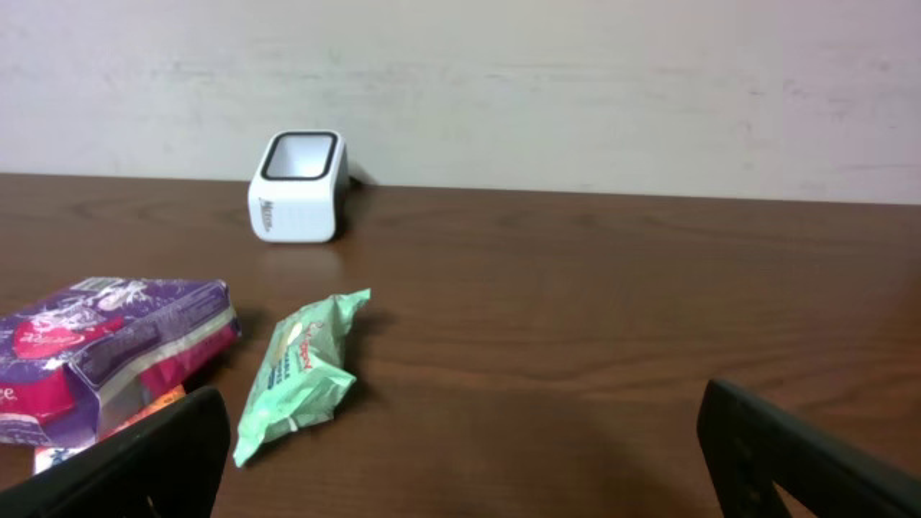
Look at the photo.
(1) How should I move, left or right, to get my gripper in line with the large packet @ column 107, row 344? Tell me briefly.
Solution: Left, that's it.
(2) Determine if the green packet @ column 302, row 383 is positioned left of the end effector. Write 1 for yes and 0 for no.
Solution: 1
(3) The green packet @ column 302, row 383: how far in front of the fingers, along the direction the hand points? Tell me briefly.
Solution: 13.7 centimetres or so.
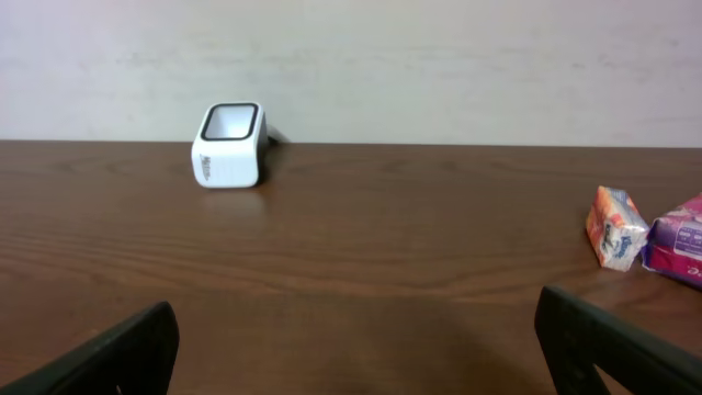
(4) How should I move, left or right, to get my gripper in line with the red-pink pack @ column 674, row 248? Tell me briefly.
Solution: Right, that's it.
(5) The red-pink pack @ column 674, row 248: how far in front of the fingers, along the direction the hand points? Tell me briefly.
Solution: 19.5 centimetres or so.
